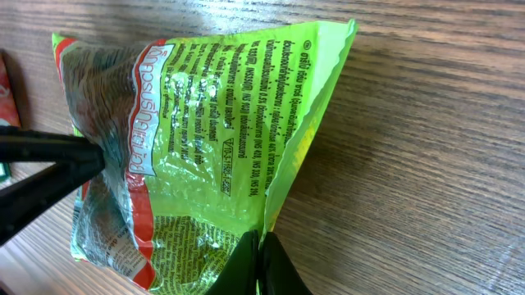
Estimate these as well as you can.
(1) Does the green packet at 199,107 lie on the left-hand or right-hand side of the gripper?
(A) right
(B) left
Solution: B
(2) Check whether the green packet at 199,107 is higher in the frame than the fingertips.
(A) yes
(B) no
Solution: A
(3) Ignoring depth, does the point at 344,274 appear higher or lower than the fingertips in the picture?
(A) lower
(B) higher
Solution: A
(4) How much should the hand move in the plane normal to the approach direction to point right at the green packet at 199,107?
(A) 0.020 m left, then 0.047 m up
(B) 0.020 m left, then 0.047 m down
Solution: A
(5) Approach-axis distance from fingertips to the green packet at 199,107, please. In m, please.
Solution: 0.012 m.
